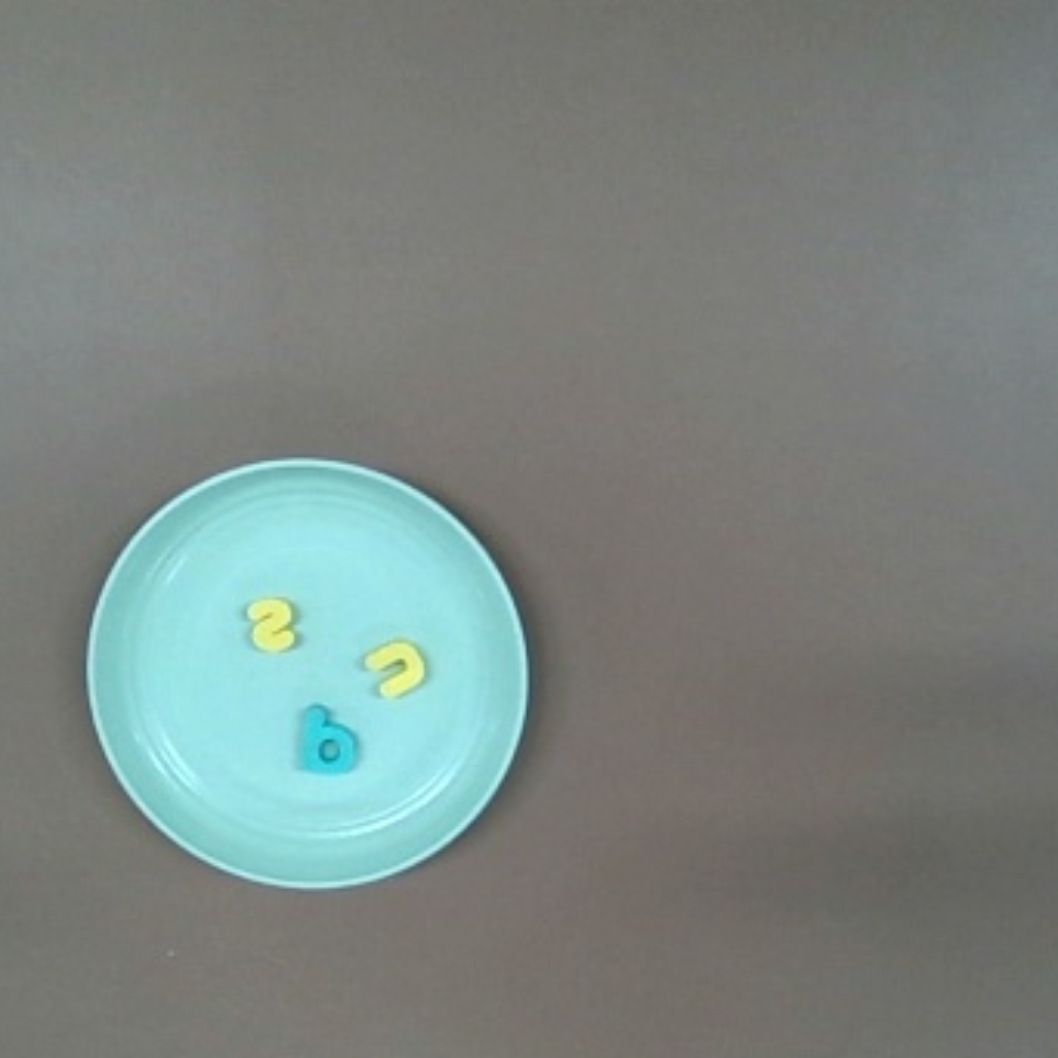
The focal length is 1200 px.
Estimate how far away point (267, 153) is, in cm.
51.6
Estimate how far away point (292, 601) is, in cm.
55.0
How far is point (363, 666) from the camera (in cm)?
55.6
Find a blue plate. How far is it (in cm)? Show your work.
Location: (307, 672)
Opposite edges: (88, 674), (527, 674)
Size in the image = 527 - 88 = 439 px
Physical size: about 19.9 cm
Depth = focal length * physical size / size in the image = 1200 * 19.9 / 439 = 54.4 cm
